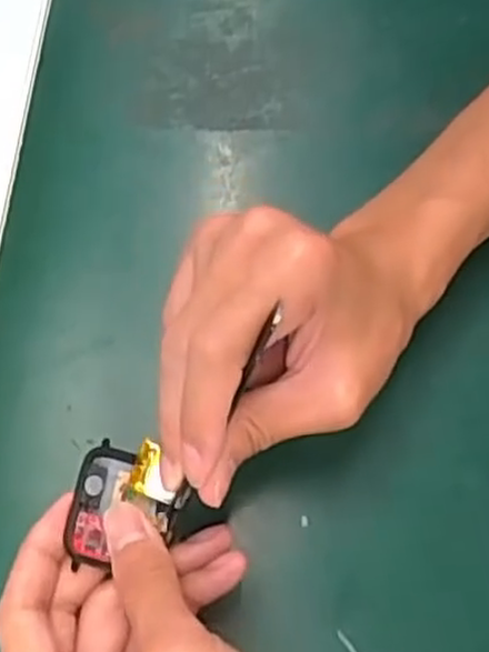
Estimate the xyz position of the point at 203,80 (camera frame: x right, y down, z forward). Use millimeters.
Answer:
(-23, -143, 445)

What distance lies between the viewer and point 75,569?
31.6cm

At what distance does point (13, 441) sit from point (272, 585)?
0.419ft

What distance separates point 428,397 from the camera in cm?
37.9

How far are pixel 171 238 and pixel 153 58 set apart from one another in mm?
116

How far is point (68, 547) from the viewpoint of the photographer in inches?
12.44

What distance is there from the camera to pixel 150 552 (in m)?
0.307

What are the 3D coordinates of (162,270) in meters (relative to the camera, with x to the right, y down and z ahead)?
(-0.042, -0.029, 0.404)

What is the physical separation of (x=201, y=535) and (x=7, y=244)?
174mm

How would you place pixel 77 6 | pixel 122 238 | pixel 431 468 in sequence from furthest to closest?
1. pixel 77 6
2. pixel 122 238
3. pixel 431 468

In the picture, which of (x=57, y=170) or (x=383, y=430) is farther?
(x=57, y=170)

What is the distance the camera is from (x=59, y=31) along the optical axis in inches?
17.36

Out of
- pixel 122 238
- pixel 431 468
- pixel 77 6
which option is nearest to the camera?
pixel 431 468

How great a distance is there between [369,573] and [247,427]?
0.094 m

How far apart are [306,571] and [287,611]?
0.017m

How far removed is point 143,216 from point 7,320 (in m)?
0.090

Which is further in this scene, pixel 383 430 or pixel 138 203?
pixel 138 203

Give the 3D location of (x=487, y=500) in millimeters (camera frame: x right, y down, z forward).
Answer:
(100, 70, 367)

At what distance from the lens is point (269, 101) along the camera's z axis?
0.439 meters

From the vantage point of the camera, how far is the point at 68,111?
0.422m

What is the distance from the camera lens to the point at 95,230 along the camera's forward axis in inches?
16.09

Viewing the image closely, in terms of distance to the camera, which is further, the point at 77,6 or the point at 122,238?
the point at 77,6

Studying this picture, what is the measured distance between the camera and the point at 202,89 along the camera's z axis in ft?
1.449
